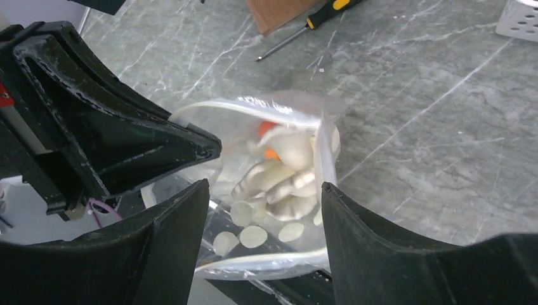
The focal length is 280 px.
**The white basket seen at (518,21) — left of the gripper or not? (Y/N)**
N

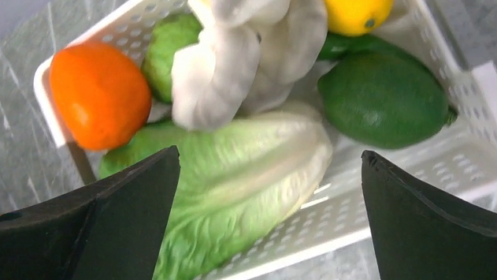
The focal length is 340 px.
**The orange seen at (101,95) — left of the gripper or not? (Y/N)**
Y

